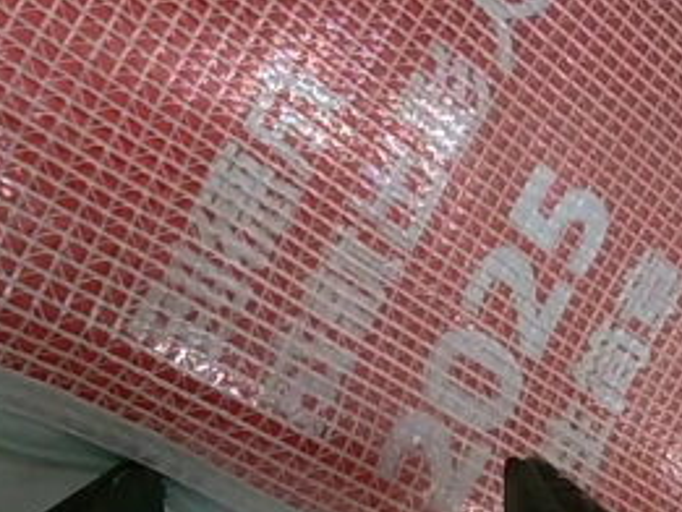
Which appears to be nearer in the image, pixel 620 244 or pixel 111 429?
pixel 111 429

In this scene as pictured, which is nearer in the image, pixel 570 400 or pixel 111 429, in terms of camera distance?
pixel 111 429

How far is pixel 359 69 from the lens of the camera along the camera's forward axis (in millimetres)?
154

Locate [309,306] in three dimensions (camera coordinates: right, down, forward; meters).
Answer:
(-0.005, 0.008, 0.155)

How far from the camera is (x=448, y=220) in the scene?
162 millimetres

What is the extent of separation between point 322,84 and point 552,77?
4.0cm

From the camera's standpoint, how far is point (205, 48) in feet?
0.475

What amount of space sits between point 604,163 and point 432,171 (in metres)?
0.032

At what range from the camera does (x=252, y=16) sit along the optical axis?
0.147m

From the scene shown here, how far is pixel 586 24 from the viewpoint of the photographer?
168 millimetres

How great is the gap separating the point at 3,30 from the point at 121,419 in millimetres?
54

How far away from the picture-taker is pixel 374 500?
0.532ft

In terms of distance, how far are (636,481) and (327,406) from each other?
64 millimetres

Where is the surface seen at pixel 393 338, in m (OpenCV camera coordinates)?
(0.008, 0.013, 0.161)

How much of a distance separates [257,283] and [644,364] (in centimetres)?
7.4

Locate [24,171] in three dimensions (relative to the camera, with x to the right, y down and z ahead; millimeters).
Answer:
(-41, -11, 137)

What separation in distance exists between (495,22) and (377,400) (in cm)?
6.1

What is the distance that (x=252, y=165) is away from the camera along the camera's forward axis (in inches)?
5.86

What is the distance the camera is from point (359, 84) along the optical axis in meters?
0.154

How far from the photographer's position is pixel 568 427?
176 mm
